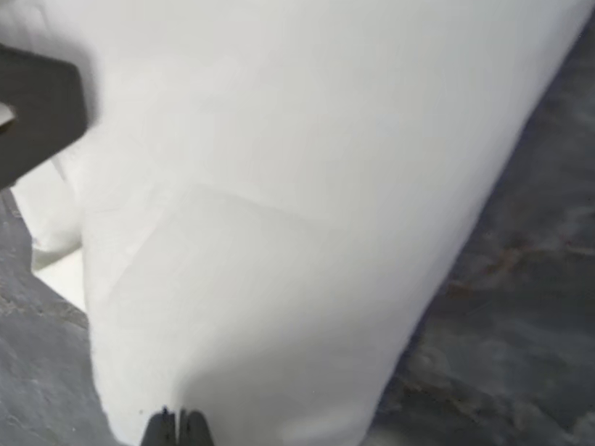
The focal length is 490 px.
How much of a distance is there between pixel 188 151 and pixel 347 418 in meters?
0.060

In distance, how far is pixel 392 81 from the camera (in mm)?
85

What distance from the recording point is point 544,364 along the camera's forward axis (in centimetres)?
9.6

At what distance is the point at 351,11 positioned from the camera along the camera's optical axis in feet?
0.266

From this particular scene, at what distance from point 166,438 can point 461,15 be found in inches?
3.10

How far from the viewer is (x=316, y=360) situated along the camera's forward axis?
0.351ft

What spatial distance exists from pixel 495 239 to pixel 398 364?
0.030 m

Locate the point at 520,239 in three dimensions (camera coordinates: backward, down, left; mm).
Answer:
(-93, 2, -34)

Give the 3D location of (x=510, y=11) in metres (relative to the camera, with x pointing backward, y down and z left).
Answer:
(-0.079, -0.030, -0.030)

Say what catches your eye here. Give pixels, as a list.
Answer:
- loose roll (338, 120)

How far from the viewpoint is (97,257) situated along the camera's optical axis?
0.114 meters

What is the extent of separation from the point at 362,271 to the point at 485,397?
29 millimetres

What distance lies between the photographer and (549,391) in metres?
0.098

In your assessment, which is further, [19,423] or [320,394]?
[19,423]

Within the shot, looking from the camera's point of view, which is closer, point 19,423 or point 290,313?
point 290,313

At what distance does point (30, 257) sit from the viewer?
15.4 cm

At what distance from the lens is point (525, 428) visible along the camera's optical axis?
10.1 centimetres
